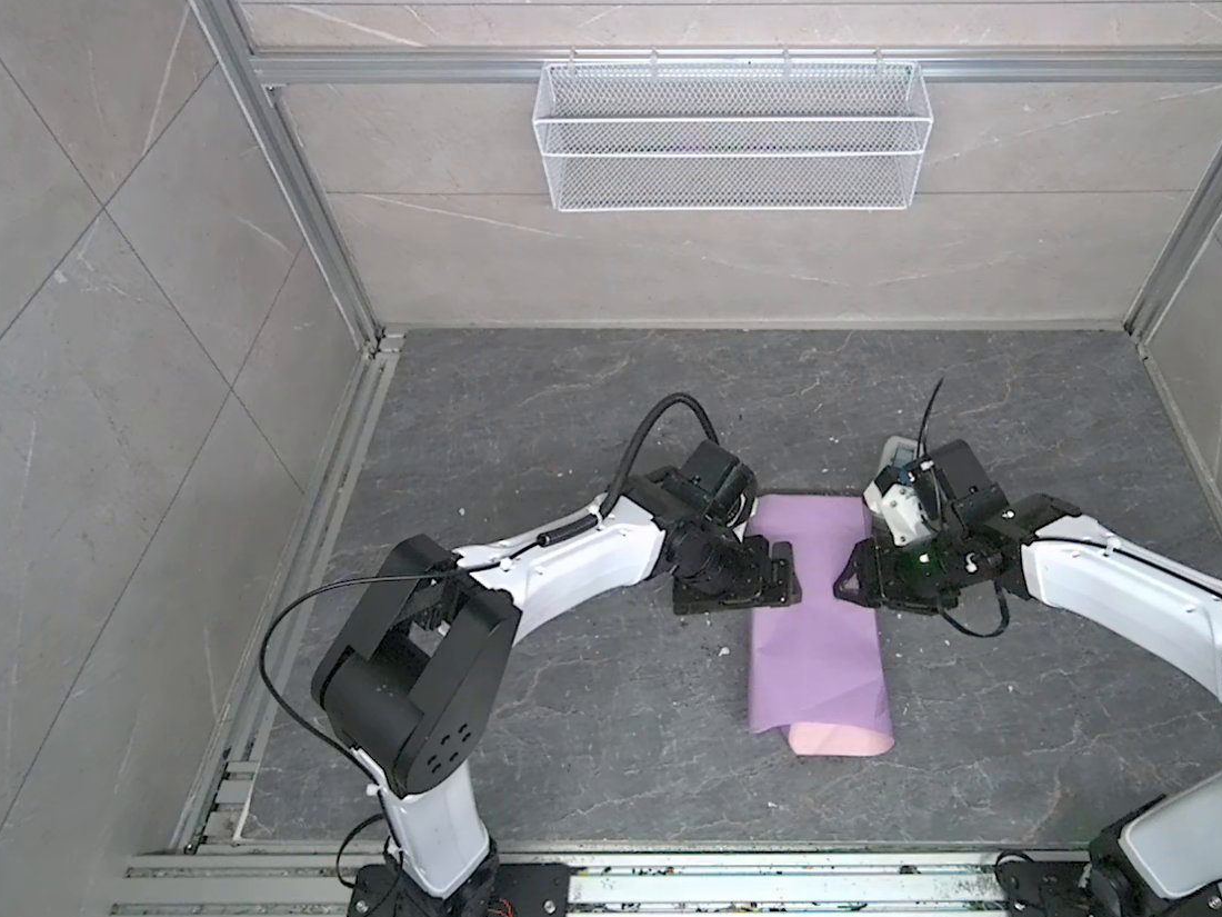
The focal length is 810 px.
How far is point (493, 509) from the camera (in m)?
1.031
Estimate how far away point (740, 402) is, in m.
1.140
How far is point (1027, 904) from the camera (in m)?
0.748
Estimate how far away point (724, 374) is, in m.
1.173
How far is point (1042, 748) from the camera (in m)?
0.848
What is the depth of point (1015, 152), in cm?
104.3
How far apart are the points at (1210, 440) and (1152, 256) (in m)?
0.275
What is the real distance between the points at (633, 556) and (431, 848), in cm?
25.3
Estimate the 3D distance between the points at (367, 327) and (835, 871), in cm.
97.3
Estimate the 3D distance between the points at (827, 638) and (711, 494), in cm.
23.0
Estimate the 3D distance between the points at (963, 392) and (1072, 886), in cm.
61.2
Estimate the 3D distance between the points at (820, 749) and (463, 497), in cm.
53.4
